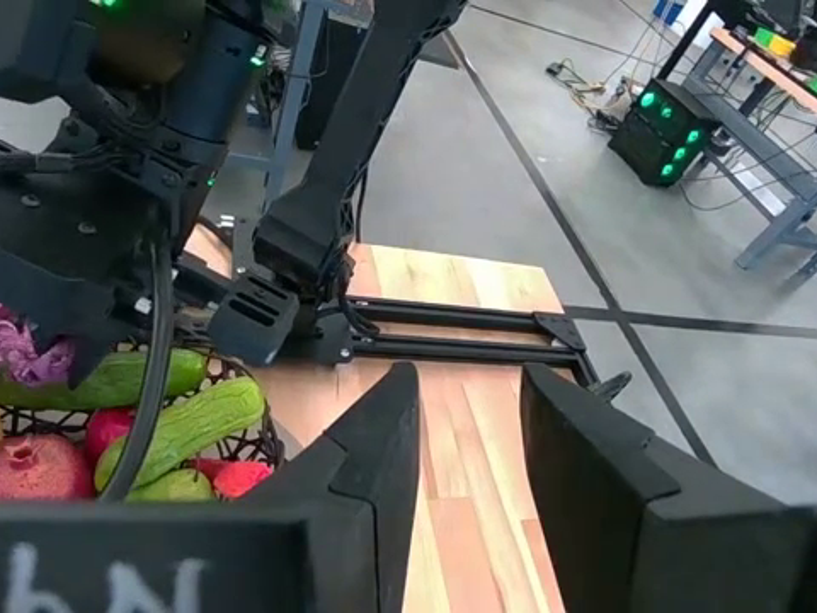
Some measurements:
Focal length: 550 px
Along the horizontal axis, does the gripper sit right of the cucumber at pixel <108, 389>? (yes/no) Yes
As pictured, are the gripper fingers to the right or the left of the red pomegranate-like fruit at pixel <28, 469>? Right
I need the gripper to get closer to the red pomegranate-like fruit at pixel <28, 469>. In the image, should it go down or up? Down
